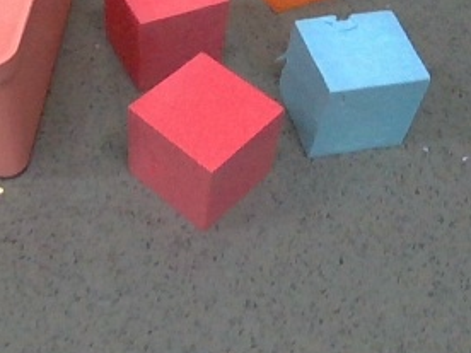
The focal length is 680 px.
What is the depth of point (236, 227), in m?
0.38
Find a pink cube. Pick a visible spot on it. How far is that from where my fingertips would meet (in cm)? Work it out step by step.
Where the fingertips would meet: pixel (221, 287), depth ≈ 10.2 cm
Pink cube: pixel (205, 128), depth ≈ 34.9 cm
Ahead = object depth − fingertip depth = 34.9 − 10.2 = 24.7 cm
Right of the fingertips ≈ 1.7 cm
Down from the fingertips ≈ -3.6 cm
Distance = √(ahead² + right² + down²) = √(24.7² + 1.7² + (-3.6)²) = 25.0 cm
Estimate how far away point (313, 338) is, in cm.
34.1
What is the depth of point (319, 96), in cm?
38.4
